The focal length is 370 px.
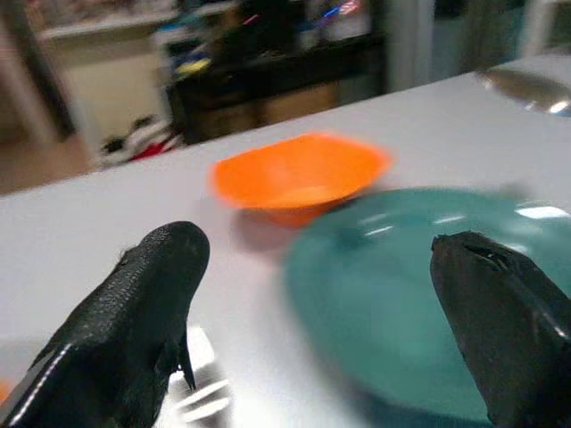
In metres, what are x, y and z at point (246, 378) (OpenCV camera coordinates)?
(-0.026, 0.108, 0.242)

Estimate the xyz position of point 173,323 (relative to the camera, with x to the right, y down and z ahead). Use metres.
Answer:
(-0.024, 0.023, 0.078)

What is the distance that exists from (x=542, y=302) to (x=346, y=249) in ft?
0.859

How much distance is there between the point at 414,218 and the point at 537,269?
0.281m

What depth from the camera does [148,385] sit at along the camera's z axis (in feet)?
0.225

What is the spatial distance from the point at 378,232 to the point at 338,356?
0.522 ft

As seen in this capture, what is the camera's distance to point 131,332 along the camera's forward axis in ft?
0.204

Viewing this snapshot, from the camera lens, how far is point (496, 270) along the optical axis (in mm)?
74

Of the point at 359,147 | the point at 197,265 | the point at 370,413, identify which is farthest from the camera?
the point at 359,147

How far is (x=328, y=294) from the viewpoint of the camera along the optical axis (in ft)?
0.912

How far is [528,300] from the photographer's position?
6.5 cm

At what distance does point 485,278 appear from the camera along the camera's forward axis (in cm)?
7.6

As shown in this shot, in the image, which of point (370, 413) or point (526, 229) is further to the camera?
point (526, 229)

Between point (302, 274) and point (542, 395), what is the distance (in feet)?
0.737

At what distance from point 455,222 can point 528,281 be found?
0.283 m

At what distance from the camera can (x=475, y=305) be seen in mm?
79

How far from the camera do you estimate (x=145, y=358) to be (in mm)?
67

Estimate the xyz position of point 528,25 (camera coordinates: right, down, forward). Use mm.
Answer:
(775, -614, 1137)

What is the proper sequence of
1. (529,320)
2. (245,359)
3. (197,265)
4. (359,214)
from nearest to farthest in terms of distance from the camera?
(529,320), (197,265), (245,359), (359,214)

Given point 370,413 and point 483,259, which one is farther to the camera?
point 370,413

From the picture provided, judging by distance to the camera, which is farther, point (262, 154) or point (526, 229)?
point (262, 154)

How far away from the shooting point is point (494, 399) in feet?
0.237

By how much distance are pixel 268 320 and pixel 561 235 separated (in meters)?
0.233
